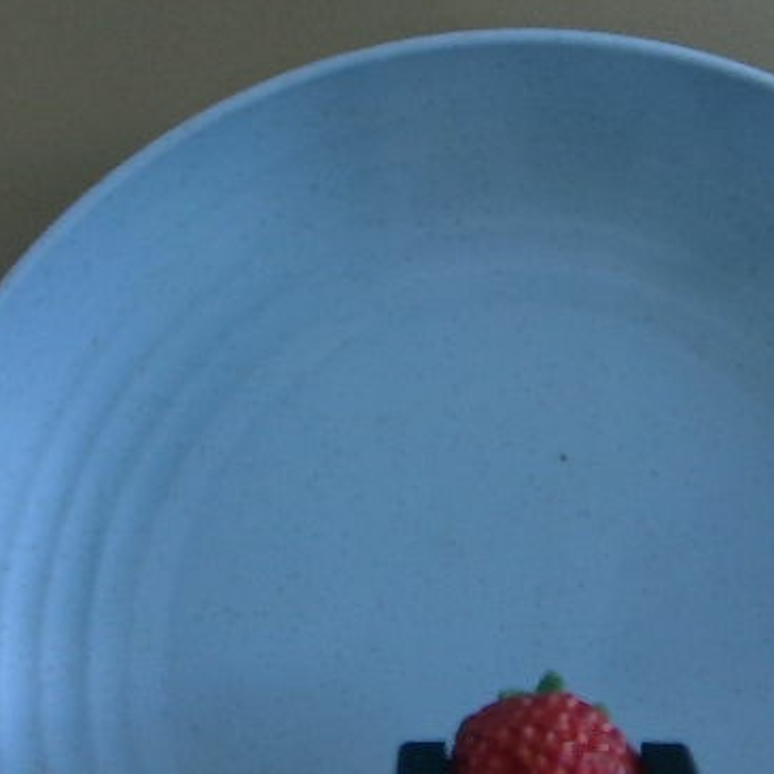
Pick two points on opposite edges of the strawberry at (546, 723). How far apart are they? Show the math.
Actual size ≈ 2.2 cm
Edge pixels: (461, 723), (611, 723)
Apparent size = 611 - 461 = 150 px
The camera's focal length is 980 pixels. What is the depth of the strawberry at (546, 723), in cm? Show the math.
Distance = focal length · actual size / apparent size = 980 · 2.2 / 150 = 14.4 cm
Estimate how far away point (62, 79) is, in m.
0.21
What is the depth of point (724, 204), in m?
0.18
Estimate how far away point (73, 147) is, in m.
0.21
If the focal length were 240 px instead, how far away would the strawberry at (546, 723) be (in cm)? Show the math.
Distance = focal length · actual size / apparent size = 240 · 2.2 / 150 = 3.5 cm
